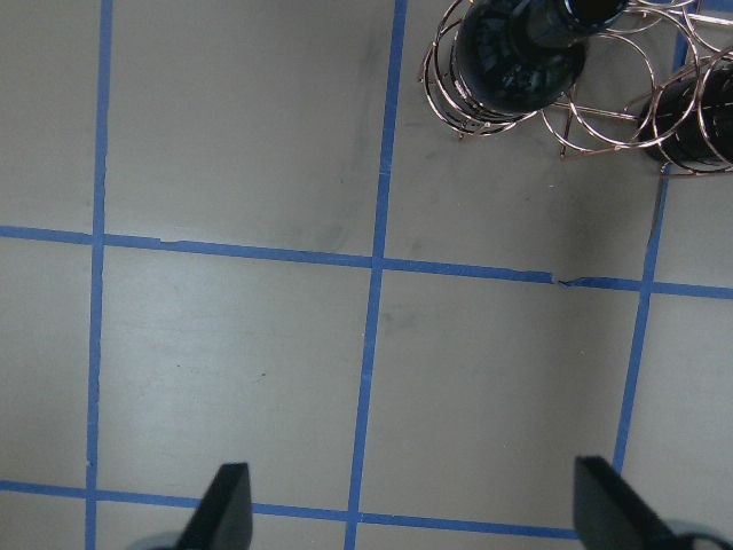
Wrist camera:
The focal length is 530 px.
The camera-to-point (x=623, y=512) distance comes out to 117 mm.
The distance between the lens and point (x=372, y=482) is 489 mm.
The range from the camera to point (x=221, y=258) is 463 mm.
